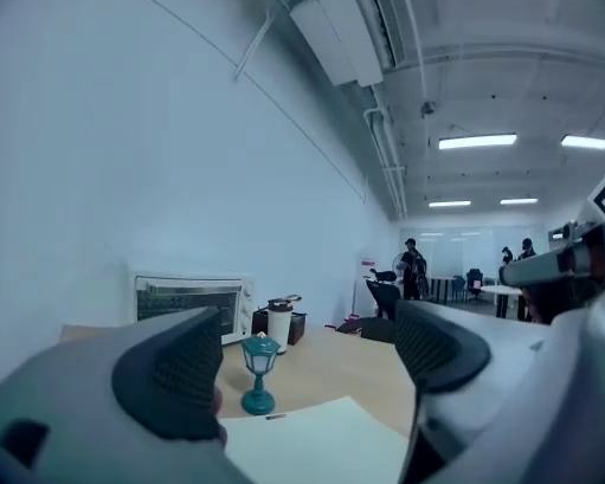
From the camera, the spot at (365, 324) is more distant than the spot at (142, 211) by 0.83 meters.
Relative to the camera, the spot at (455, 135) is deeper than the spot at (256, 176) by 1.46 meters.
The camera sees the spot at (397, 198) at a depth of 4.00 meters.
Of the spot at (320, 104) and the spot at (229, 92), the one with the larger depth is the spot at (320, 104).
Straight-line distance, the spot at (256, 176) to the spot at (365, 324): 1.40 meters.
